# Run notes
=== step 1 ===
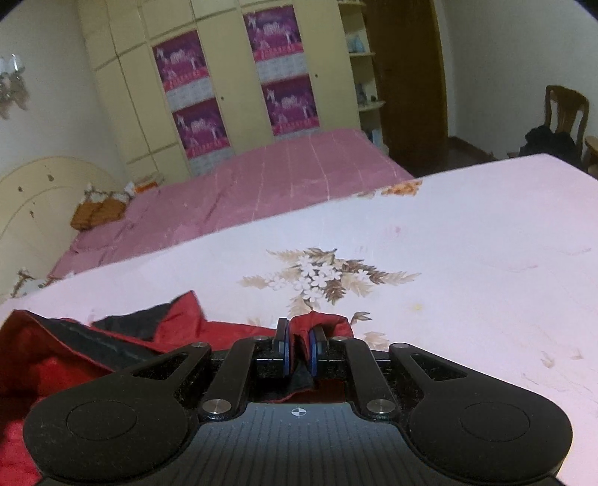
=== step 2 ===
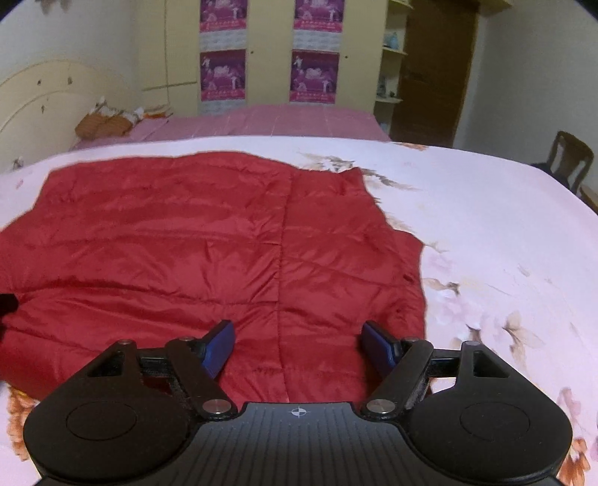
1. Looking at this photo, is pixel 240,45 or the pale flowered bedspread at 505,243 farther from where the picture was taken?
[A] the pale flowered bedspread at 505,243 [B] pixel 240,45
[B]
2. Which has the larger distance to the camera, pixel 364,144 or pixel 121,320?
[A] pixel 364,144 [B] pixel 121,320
[A]
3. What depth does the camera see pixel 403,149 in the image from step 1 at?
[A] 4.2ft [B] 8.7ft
[B]
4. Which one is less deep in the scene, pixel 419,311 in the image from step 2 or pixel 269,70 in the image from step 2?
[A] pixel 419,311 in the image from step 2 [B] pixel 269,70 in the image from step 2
[A]
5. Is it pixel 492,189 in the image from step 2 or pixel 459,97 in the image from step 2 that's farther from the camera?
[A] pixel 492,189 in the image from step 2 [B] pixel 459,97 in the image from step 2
[B]
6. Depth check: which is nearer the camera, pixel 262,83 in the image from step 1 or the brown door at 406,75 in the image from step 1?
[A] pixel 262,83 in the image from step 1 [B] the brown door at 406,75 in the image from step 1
[A]
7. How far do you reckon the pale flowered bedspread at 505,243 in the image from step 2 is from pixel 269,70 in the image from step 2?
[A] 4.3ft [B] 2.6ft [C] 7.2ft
[C]
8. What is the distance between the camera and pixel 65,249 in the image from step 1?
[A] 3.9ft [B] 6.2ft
[A]
